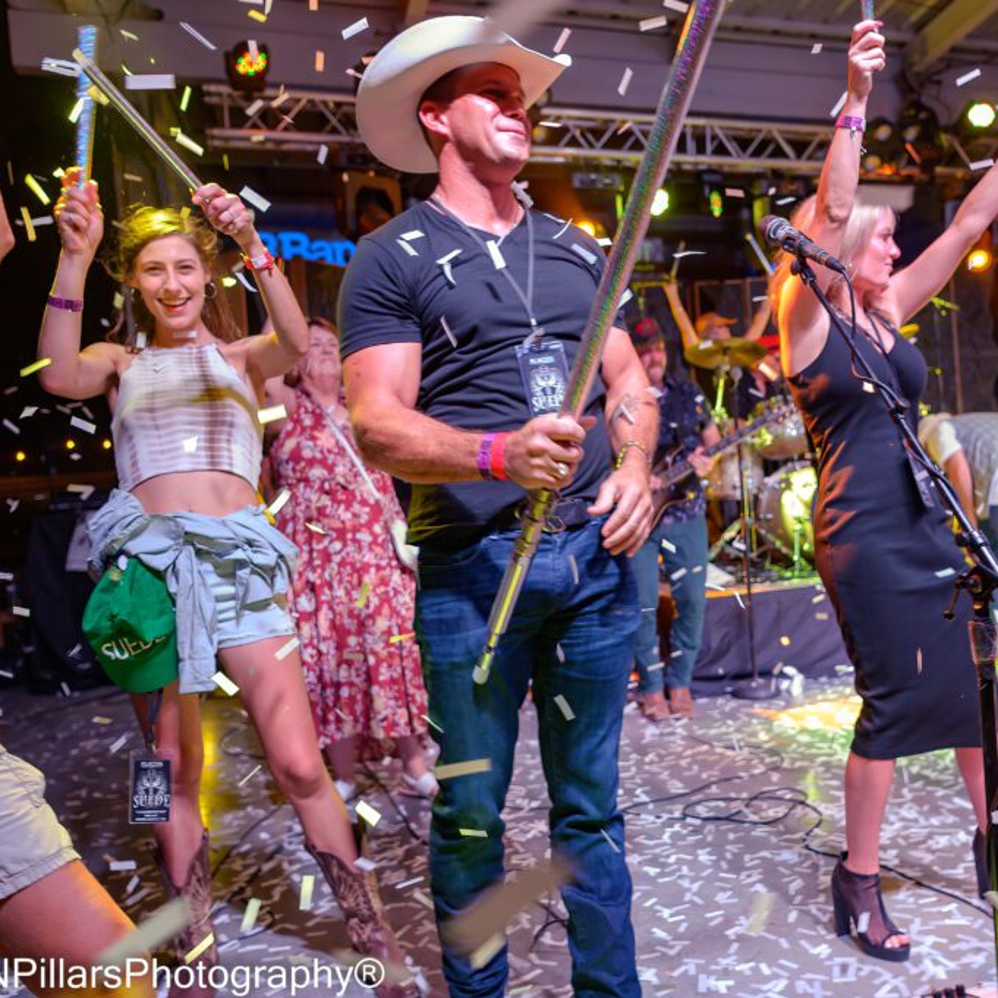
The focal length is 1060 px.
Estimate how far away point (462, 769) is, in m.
1.793
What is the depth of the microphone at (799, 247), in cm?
193.1
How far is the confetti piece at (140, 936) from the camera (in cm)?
243.8
